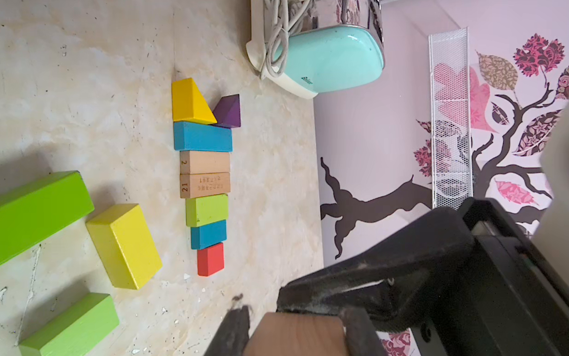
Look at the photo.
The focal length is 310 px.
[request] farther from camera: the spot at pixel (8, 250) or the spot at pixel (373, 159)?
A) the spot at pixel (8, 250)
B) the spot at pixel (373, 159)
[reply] B
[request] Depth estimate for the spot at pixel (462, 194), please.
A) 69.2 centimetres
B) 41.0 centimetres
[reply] A
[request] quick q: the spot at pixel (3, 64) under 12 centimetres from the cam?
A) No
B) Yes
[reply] A
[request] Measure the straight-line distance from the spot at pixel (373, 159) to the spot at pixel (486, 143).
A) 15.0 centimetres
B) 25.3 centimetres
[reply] B
